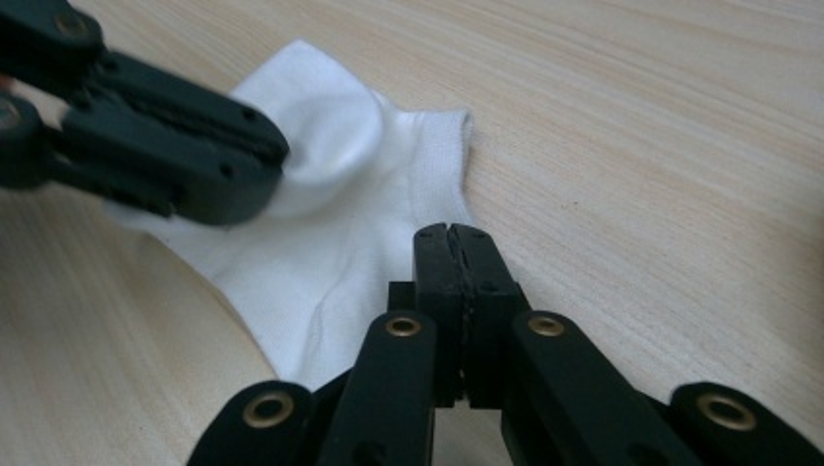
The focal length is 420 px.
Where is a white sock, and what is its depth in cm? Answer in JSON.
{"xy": [360, 224], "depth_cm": 10.9}
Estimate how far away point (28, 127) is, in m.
0.073
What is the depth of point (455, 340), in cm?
7.4
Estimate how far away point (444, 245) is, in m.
0.088
